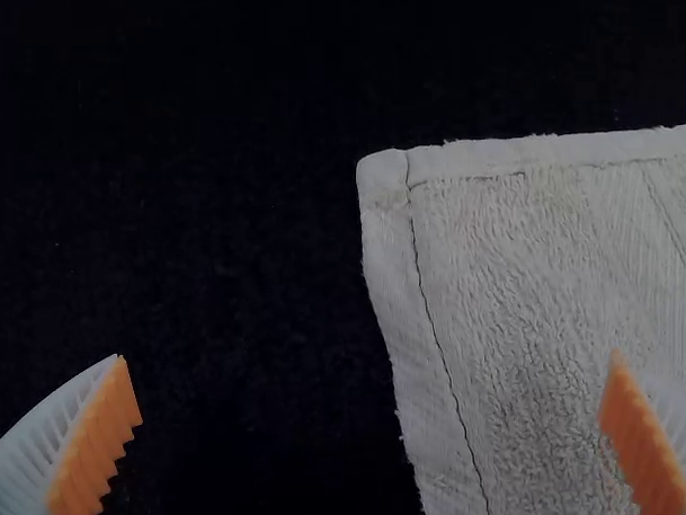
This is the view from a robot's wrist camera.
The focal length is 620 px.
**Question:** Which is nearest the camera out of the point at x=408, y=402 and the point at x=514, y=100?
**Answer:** The point at x=408, y=402.

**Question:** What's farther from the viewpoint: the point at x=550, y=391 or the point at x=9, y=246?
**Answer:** The point at x=9, y=246.

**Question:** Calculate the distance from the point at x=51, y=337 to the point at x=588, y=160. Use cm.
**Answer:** 15 cm.

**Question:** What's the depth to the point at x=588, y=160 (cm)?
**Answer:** 15 cm.

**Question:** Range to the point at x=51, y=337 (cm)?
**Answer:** 14 cm.

